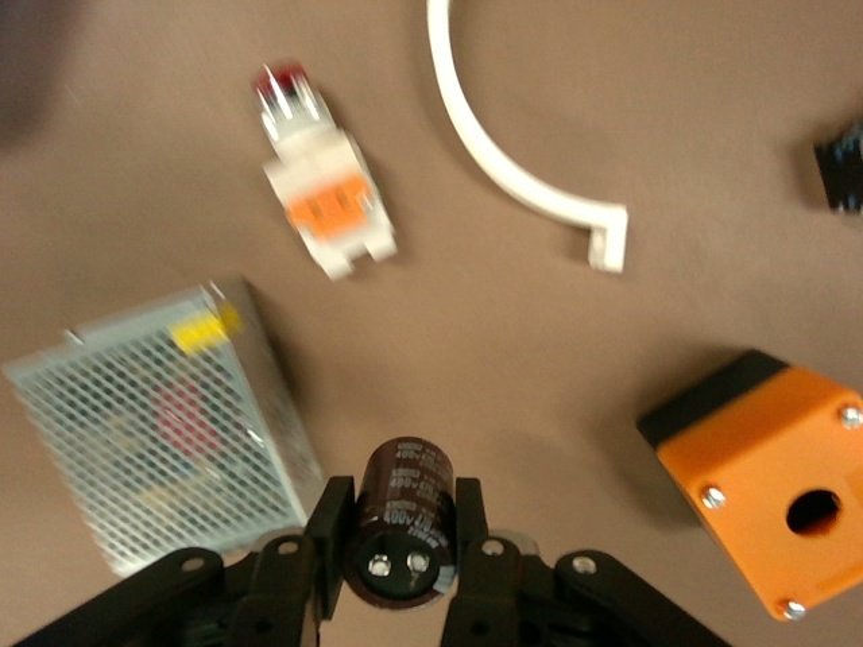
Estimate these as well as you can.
Q: If the photo were cut vertically halfway between the perforated metal power supply and the capacitor, would the capacitor be on the left or right piece?
A: Right
Q: Which way do you tap the perforated metal power supply, left or right in this view, to open the gap between it and the orange-and-white indicator lamp?
A: Left
Q: Which way, left or right, is the correct direction to pan the camera to centre the holed orange button box near <782, 485>?
A: Right
Q: Suppose a radar at the camera lens pinged once. Would the echo off the perforated metal power supply arrive before the echo off the capacitor?
A: No
Q: If a sensor reports each object's distance from the lens in meters, which reading would be lower, the capacitor or the perforated metal power supply?
A: The capacitor
